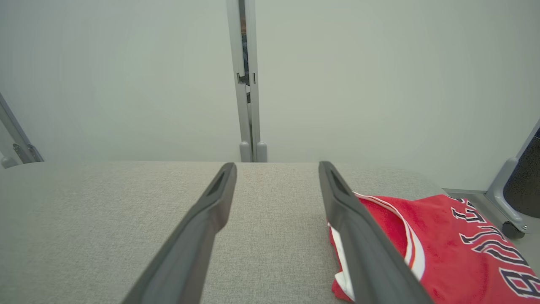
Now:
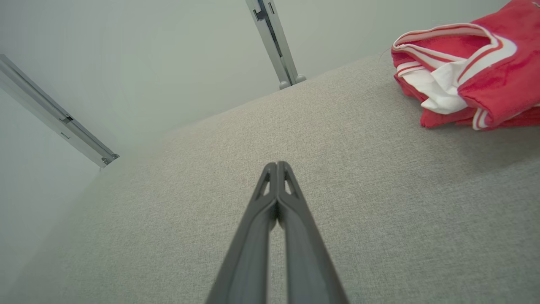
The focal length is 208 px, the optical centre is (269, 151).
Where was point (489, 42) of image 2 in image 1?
[407, 240]
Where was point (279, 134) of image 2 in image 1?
hidden
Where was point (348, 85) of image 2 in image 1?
[289, 197]
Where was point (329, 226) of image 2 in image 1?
out of view
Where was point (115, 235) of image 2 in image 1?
out of view
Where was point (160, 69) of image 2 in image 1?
[123, 84]
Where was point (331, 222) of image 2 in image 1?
out of view
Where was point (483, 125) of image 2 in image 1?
out of view
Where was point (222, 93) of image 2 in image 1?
[181, 130]
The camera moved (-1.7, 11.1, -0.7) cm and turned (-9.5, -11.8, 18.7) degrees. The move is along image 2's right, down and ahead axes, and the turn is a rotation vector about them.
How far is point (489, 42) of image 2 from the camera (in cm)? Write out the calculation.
In image 1: (407, 240)
Lens distortion: too large to triangulate
Depth ≈ 19.3 cm
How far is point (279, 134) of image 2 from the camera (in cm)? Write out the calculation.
In image 1: hidden, so can't triangulate
Depth ≈ 33.3 cm
